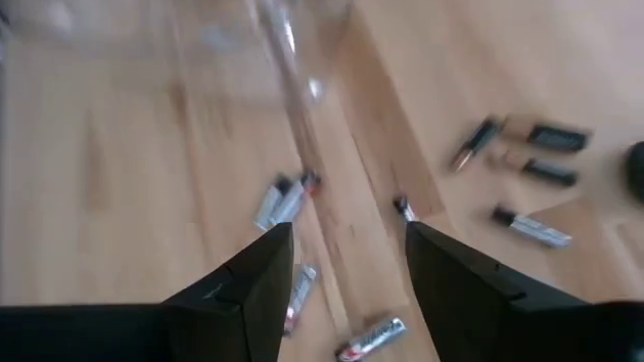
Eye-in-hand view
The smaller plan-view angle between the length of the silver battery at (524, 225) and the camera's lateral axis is 28 degrees.
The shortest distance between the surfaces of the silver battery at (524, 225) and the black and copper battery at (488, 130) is 4.5 cm.
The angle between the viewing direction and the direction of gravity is 20 degrees.
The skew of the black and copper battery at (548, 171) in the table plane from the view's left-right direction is 25 degrees.
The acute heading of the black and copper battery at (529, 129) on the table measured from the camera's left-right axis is 32 degrees.
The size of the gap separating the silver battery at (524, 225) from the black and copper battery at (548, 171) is 2.7 cm.
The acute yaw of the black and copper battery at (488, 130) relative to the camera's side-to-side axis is 46 degrees.
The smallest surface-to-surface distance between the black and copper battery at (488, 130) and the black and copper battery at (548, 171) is 1.3 cm.
